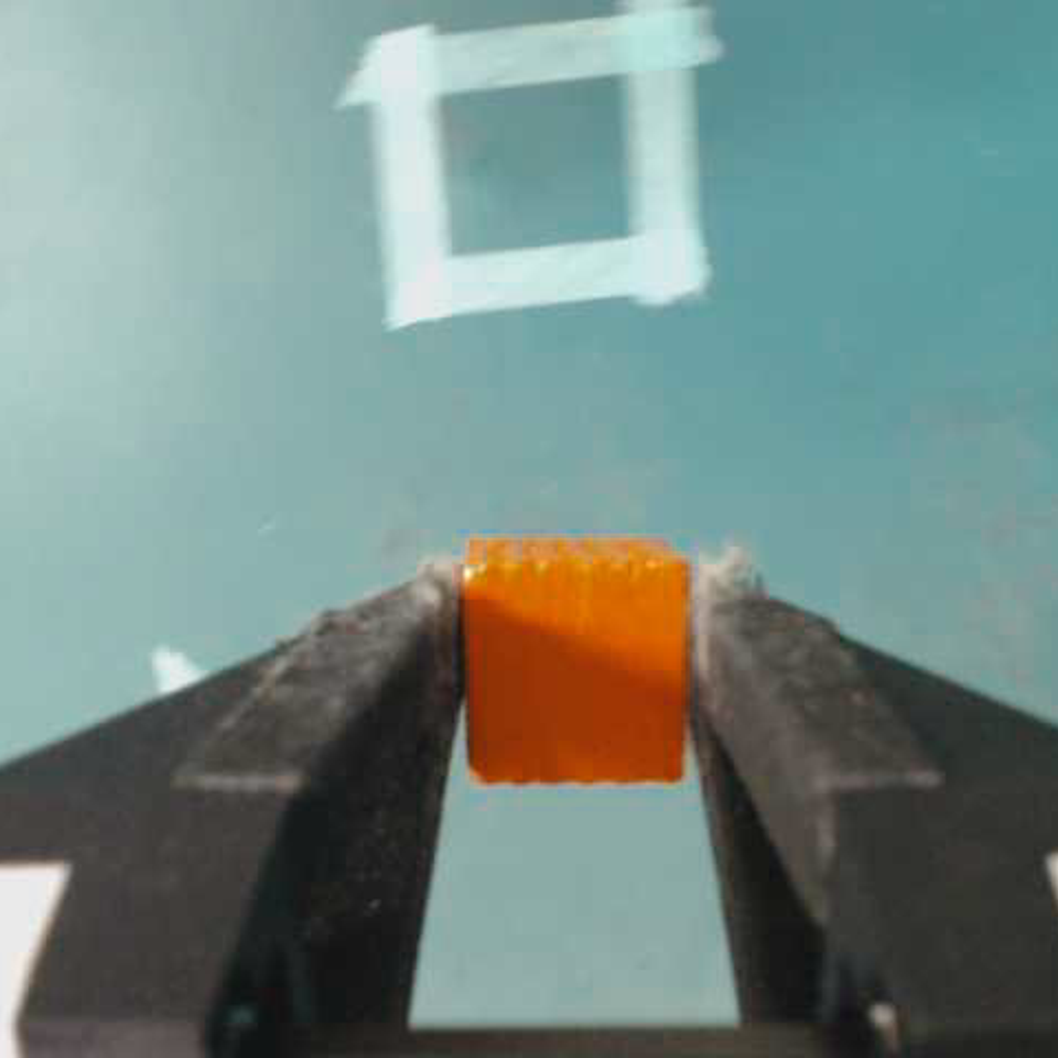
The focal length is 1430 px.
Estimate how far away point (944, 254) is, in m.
0.306
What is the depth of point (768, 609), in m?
0.139
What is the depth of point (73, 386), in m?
0.317
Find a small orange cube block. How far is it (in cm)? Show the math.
Pixel: (574, 657)
Endpoints: (576, 538), (576, 783)
Apparent span = 783 − 538 = 245 px
Physical span ≈ 2.4 cm
Distance = focal length × physical span / apparent span = 1430 × 2.4 / 245 = 14.0 cm
